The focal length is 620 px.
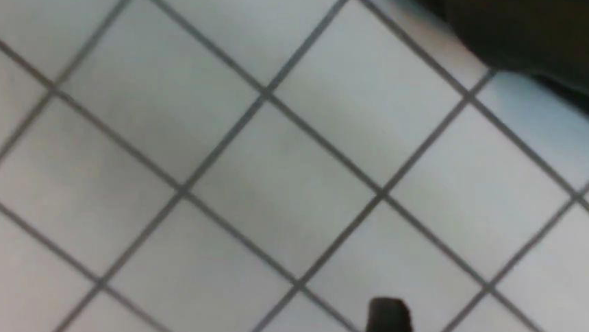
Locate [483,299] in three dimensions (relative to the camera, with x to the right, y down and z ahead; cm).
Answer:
(6.4, 4.5, 20.6)

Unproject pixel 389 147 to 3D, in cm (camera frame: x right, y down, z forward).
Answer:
(3.1, -0.6, 20.1)

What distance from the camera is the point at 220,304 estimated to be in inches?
8.33

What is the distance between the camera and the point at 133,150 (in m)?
0.205

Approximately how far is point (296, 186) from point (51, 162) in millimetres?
78

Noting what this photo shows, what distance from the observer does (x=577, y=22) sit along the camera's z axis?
7.40 inches

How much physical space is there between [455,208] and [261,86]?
75mm

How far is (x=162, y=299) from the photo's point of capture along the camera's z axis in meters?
0.212

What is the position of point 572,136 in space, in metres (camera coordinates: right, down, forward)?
(0.090, -0.010, 0.196)

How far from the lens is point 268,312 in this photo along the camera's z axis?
21.1cm

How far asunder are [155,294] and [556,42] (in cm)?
15.3

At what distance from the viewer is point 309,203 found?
20.5 cm

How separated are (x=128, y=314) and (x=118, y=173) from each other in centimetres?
4.8

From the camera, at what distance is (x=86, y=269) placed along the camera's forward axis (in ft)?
0.695

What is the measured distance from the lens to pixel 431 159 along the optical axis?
0.659ft

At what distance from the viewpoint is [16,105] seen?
20.5 cm

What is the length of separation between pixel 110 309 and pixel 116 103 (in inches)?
2.71

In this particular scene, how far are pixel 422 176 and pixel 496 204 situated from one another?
0.027 m
